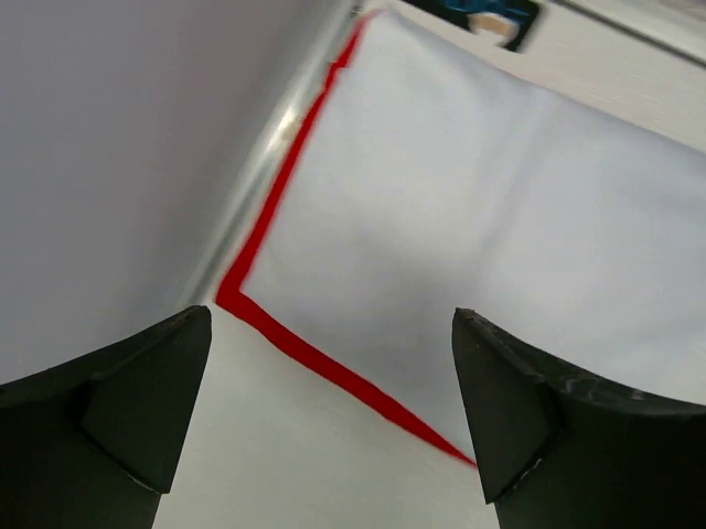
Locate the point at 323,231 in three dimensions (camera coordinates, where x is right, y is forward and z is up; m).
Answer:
(-0.014, 0.298, 0.025)

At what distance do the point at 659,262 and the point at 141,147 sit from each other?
31.2 centimetres

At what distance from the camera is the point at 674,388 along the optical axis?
0.262 metres

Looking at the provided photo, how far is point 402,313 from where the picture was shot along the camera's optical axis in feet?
0.944

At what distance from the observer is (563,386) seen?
8.0cm

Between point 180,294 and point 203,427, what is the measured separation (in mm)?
108

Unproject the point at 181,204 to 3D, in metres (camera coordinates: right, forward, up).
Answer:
(-0.117, 0.310, 0.046)

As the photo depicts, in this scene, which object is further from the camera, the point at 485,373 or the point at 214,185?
the point at 214,185

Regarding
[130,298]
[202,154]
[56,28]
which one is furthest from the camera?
[130,298]

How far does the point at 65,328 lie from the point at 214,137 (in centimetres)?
16.2

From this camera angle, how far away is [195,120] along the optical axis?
0.901 feet

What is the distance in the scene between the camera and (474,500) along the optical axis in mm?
295

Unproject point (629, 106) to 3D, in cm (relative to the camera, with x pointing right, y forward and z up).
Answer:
(17.2, 25.8, 9.8)

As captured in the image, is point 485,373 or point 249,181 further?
point 249,181

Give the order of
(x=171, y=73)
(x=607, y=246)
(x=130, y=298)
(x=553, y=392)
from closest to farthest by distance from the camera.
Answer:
(x=553, y=392), (x=171, y=73), (x=607, y=246), (x=130, y=298)

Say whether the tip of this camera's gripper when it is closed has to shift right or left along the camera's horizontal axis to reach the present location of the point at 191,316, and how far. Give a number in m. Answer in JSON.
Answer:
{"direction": "left", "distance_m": 0.042}

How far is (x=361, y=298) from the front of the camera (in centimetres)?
29.4

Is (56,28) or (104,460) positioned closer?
(104,460)

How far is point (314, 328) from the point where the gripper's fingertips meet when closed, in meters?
0.155

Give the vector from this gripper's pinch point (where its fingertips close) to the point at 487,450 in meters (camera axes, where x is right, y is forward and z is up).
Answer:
(0.043, -0.036, -0.031)

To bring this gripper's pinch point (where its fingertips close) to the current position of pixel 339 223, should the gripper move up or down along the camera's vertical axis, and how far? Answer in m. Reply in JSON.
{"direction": "up", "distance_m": 0.048}

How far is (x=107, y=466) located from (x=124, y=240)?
22.6 centimetres

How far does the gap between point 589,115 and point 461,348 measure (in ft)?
0.672

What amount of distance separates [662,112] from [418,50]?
15.1 centimetres

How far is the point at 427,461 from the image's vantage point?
30.2 cm

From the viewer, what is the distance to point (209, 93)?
0.888 ft

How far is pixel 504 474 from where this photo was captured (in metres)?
0.100
